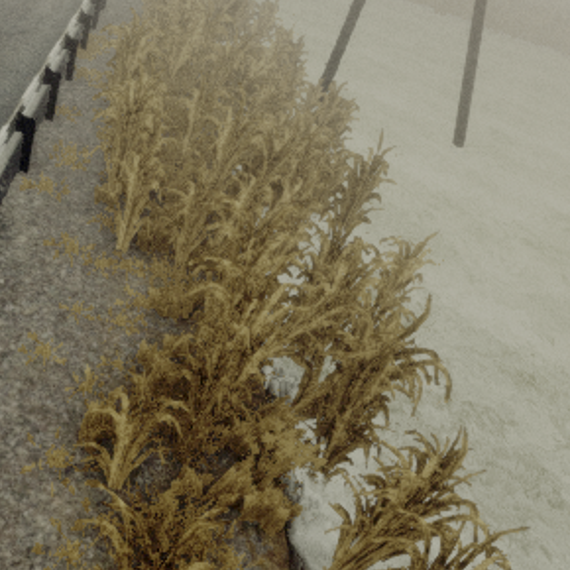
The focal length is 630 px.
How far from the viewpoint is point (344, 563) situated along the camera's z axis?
5.90 m

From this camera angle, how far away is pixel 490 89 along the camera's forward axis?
2641cm

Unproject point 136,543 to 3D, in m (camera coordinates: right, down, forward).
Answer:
(-1.18, 1.95, 5.04)

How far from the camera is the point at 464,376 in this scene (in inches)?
377

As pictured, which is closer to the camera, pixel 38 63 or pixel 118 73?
pixel 118 73

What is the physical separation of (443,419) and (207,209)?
394 centimetres

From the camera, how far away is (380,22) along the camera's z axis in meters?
32.1

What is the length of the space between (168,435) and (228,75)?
337 inches

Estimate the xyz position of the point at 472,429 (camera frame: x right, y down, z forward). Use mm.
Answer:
(2221, 1706, 8720)

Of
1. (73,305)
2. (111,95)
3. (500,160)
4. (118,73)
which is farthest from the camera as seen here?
(500,160)

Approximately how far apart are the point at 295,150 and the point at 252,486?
607 cm

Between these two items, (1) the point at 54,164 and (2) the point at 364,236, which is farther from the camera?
(2) the point at 364,236

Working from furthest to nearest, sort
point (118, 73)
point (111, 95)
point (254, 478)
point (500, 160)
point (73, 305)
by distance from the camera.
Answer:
1. point (500, 160)
2. point (118, 73)
3. point (111, 95)
4. point (73, 305)
5. point (254, 478)

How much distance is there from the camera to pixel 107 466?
5234 millimetres

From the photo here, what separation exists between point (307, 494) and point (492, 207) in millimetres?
10479

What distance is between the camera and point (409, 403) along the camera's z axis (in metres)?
8.63

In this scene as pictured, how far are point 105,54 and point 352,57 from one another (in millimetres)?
12780

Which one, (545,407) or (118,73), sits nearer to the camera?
(545,407)

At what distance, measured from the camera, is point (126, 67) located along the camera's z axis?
34.0 feet

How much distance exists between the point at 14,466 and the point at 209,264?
3.77 m

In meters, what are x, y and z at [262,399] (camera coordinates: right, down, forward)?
(-0.30, 1.20, 7.16)

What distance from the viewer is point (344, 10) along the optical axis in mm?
32059
